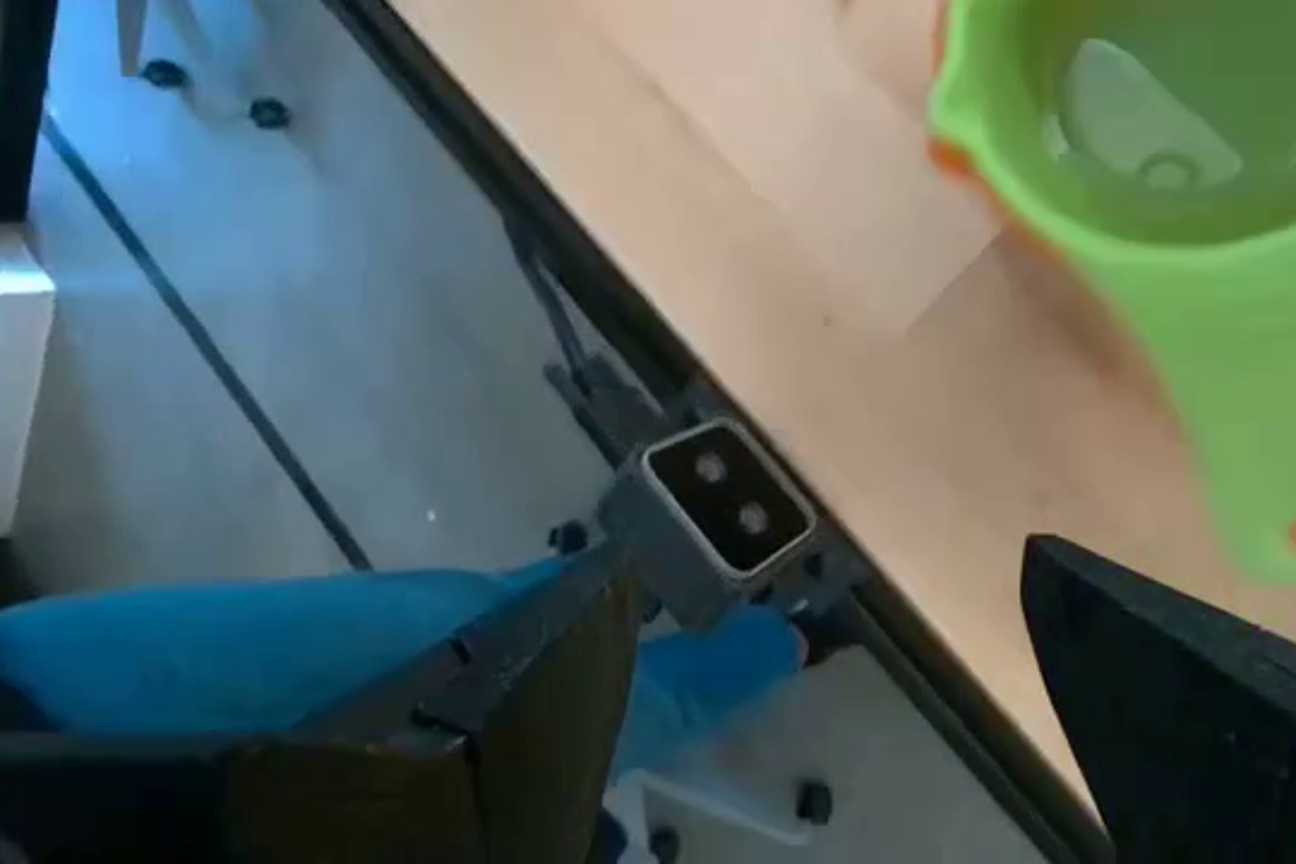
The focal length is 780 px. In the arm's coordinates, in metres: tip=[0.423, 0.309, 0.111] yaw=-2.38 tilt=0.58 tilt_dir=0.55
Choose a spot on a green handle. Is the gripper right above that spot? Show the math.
Green handle: pixel (1292, 409)
Going straight down, the gripper lands at: (1038, 419)
Offset right in the picture ≈ 0.053 m
Offset up in the picture ≈ 0.018 m
Picture right, in the arm's axes = (cos(yaw), sin(yaw)) = (cos(-2.38), sin(-2.38)) = (-0.724, -0.690)
Picture up, in the arm's axes = (-sin(yaw), cos(yaw)) = (0.690, -0.724)
Move = offset right × picture right + offset up × picture up = 0.053 × (-0.724, -0.690) + 0.018 × (0.690, -0.724) = (-0.026, -0.050) m
Target = tip + move = (0.423, 0.309) + (-0.026, -0.050) = (0.397, 0.259) m
Distance to move = √((-0.026)² + (-0.050)²) = 0.056 m
Lined up (within 0.02 m)? 0.056 ≥ 0.02, so no
